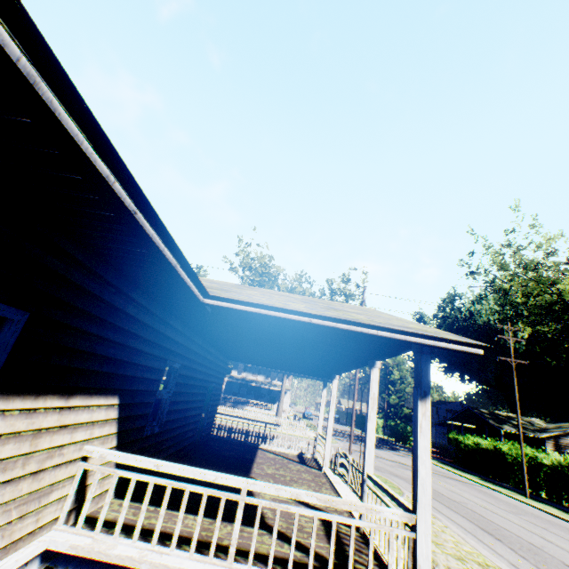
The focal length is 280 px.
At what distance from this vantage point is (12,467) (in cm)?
301

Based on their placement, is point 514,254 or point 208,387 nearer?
point 208,387

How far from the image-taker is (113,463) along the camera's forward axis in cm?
502

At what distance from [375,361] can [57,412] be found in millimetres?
6211

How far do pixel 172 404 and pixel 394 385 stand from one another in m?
62.3

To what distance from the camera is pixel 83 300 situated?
11.8 ft

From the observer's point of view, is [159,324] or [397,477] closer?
[159,324]

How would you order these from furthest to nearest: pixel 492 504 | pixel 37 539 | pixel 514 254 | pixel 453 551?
1. pixel 514 254
2. pixel 492 504
3. pixel 453 551
4. pixel 37 539

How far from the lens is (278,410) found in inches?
1244

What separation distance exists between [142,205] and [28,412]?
8.92ft

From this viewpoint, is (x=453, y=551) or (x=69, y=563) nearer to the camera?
(x=69, y=563)

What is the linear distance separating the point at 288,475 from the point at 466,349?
753 cm

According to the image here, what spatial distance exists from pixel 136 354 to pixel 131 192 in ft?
12.8

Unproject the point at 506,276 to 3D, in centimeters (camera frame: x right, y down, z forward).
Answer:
(2917, -99, 3741)

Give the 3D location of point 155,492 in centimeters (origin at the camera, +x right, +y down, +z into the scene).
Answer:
(-264, 425, 580)

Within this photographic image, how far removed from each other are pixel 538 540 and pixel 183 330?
15248 mm

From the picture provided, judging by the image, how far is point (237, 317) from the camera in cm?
550

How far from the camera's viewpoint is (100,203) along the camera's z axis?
2459 mm

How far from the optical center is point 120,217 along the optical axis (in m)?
2.35

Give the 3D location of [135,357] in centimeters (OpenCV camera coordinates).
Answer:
(-268, 132, 513)

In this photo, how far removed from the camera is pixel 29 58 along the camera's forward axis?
128 cm

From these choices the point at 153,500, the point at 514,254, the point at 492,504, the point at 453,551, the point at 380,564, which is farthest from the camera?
the point at 514,254

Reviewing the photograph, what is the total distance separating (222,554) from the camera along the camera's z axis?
4.14 metres
